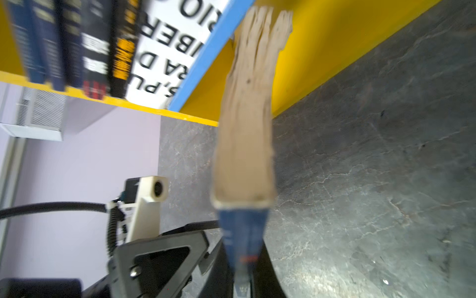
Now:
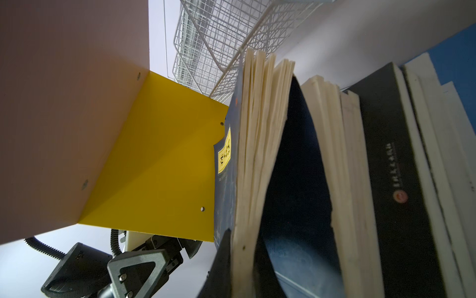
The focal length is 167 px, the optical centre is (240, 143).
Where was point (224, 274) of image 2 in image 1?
on the gripper
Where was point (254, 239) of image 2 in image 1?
moved
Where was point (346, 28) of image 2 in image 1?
out of view
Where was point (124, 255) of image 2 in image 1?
moved
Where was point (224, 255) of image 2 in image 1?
on the gripper
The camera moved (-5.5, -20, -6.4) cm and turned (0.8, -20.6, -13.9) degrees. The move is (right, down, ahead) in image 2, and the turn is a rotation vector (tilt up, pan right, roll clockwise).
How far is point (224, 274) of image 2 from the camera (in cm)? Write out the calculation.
Match in image 1: it moves with the camera, so can't triangulate
Depth by eye ≈ 6.6 cm
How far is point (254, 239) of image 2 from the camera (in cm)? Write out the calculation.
Match in image 1: it moved, so can't triangulate
Depth by eye ≈ 7.1 cm
